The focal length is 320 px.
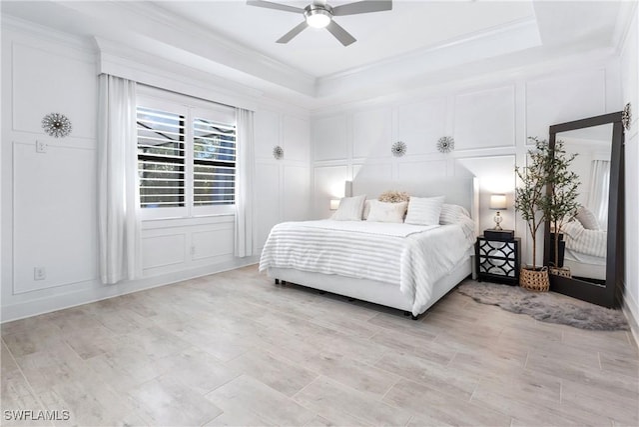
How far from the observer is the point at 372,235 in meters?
3.19

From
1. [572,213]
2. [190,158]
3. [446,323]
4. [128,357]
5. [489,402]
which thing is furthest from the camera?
[190,158]

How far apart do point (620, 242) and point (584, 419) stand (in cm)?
240

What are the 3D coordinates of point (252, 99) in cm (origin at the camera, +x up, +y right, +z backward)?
(182, -108, -519)

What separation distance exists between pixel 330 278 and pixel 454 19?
3145mm

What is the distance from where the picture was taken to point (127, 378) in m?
2.02

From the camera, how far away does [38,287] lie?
10.4 ft

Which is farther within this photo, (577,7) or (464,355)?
(577,7)

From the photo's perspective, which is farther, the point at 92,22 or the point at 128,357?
the point at 92,22

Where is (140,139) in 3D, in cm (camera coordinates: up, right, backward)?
(90, -217, -394)

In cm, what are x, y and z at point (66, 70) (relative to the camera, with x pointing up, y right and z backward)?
(148, -262, -336)

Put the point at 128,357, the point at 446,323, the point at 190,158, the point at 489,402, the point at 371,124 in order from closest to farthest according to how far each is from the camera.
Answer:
the point at 489,402 < the point at 128,357 < the point at 446,323 < the point at 190,158 < the point at 371,124

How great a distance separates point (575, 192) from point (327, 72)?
372 cm

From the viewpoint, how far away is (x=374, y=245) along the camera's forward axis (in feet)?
10.2

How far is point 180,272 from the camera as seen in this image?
437cm

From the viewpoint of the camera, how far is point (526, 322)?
2.86 m

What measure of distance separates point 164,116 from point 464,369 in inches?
168

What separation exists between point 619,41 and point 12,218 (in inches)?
245

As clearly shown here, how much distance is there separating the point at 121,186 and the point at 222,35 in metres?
2.16

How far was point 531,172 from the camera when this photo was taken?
4062mm

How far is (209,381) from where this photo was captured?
199cm

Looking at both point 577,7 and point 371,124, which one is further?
point 371,124

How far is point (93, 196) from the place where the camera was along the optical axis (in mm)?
3572
